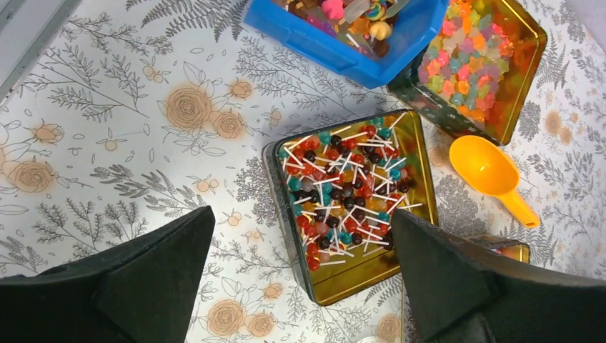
camera-to-gold tin at (339,280) distance:
0.338 m
the yellow scoop offset left or right of the gripper:
right 0.250 m
remaining end effector advance to the yellow scoop:
0.192 m
the gold tin at (339,280) sideways distance from gripper:
right 0.041 m
